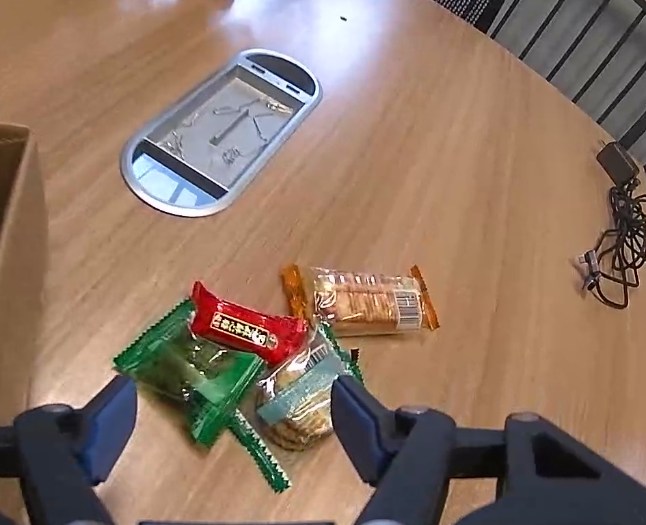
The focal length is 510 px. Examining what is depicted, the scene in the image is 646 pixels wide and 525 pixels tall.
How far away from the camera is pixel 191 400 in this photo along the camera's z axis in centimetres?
24.4

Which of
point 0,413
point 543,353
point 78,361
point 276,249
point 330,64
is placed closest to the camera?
point 0,413

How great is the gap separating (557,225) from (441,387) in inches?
11.94

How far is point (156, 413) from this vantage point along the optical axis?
25.3 centimetres

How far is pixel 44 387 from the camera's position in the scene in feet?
0.76

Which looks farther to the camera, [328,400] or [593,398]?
[593,398]

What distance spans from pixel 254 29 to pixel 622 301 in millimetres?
523

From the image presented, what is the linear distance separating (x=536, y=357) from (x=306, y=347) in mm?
232

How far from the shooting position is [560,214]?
565 mm

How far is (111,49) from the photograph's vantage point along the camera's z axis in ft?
1.31

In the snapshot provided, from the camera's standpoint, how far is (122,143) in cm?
34.6

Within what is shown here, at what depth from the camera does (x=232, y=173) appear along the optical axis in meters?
0.37

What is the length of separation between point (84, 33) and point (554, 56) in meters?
1.54

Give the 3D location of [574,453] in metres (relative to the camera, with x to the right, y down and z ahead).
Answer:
(0.048, 0.035, 0.082)

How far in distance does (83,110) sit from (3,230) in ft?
0.72

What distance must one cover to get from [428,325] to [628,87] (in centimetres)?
156.2

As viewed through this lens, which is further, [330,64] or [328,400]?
[330,64]

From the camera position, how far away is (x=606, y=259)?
1.855ft

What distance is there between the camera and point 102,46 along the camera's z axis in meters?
0.40

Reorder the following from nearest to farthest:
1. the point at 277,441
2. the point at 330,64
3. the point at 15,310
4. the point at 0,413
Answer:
1. the point at 0,413
2. the point at 15,310
3. the point at 277,441
4. the point at 330,64

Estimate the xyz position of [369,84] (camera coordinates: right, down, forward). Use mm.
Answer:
(55, -193, 533)

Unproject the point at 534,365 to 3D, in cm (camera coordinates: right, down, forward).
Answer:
(18.4, 8.6, 40.4)

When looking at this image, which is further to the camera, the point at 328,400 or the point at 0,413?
the point at 328,400
